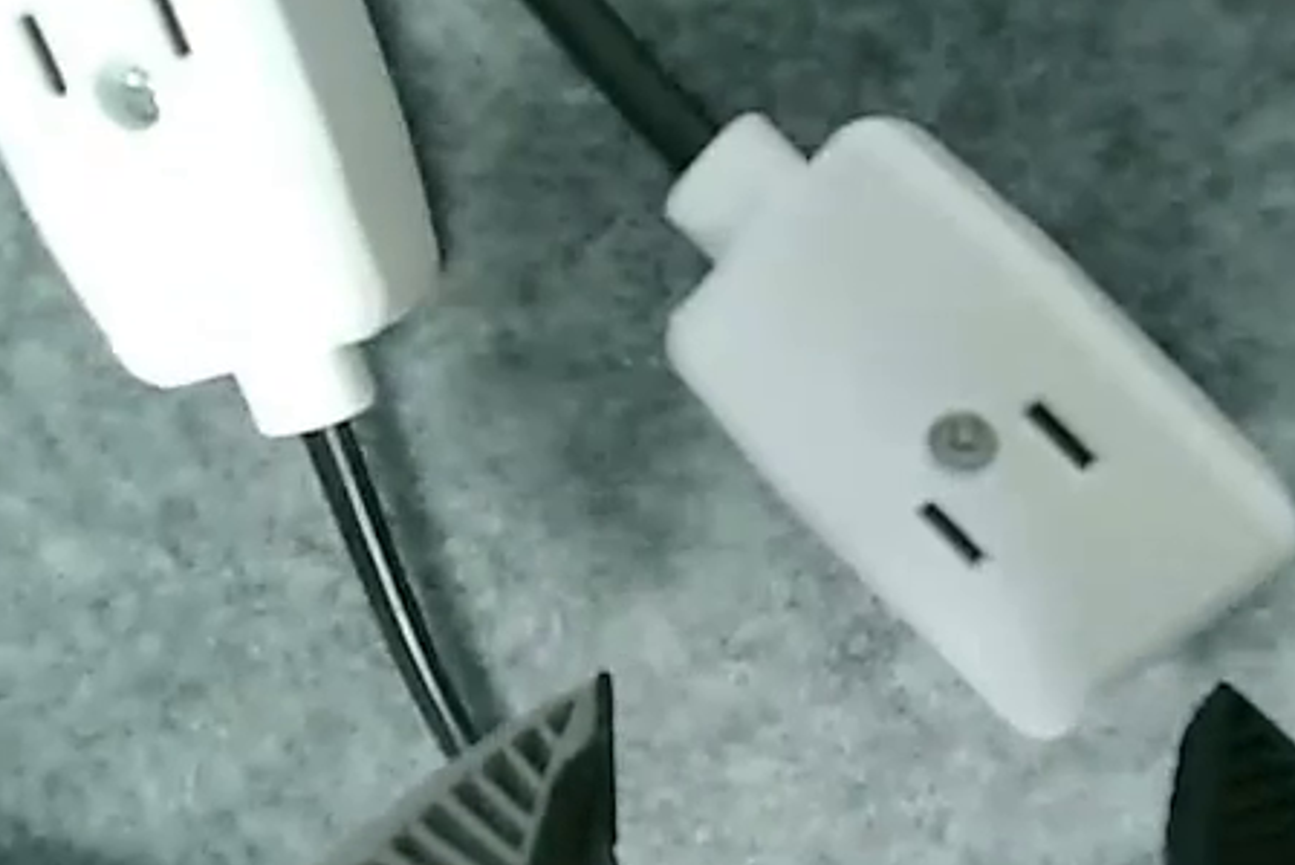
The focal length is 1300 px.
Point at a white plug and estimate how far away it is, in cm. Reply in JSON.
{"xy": [938, 389], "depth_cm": 11.1}
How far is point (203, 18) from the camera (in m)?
0.114
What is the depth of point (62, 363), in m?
0.145
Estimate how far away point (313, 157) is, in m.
0.119
